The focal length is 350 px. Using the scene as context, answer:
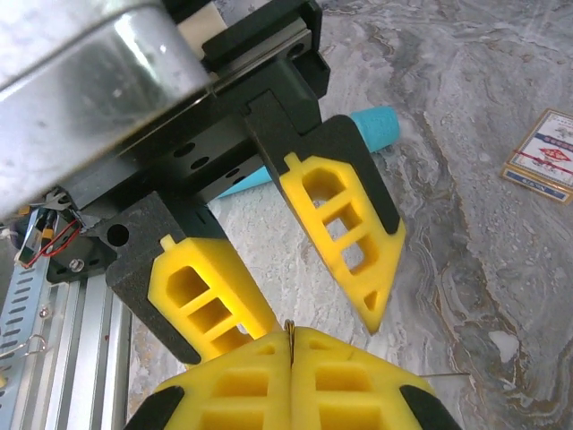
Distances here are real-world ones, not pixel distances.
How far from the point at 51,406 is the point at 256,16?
1.121 feet

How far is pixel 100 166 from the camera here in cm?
9.5

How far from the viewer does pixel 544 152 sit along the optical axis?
311mm

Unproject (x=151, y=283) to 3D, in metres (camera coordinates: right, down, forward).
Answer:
(-0.038, 0.019, 0.098)

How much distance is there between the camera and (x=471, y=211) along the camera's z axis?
1.026 feet

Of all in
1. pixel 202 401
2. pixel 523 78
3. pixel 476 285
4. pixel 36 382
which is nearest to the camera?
pixel 202 401

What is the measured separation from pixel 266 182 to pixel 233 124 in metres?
0.273

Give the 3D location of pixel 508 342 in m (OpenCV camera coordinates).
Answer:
(0.160, 0.092, 0.251)

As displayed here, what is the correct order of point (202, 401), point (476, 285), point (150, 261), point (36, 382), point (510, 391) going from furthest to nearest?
1. point (36, 382)
2. point (476, 285)
3. point (510, 391)
4. point (150, 261)
5. point (202, 401)

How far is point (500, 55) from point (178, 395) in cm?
50.5

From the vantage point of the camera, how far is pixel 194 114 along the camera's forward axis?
9.6cm

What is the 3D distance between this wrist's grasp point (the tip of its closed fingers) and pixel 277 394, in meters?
0.032

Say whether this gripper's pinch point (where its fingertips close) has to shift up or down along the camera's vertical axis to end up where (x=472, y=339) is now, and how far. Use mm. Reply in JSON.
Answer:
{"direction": "down", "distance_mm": 56}

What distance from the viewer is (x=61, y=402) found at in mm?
287

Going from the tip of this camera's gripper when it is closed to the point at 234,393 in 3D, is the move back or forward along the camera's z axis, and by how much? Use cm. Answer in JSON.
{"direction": "back", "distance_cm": 2.0}

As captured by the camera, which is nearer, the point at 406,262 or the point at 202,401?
the point at 202,401

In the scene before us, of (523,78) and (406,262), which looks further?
(523,78)

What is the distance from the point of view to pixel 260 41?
0.327ft

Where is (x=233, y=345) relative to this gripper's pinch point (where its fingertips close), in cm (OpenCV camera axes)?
(-1.8, 0.5, 1.6)

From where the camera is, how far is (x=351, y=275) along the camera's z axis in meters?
0.106

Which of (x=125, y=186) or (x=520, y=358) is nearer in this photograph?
(x=125, y=186)

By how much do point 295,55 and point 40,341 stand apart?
352mm

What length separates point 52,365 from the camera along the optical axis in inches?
12.04

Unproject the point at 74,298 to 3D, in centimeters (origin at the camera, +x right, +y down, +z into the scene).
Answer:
(-20.9, 8.2, 34.0)

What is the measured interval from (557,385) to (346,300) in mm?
150

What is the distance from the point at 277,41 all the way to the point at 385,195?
55mm

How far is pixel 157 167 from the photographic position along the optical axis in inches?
3.90
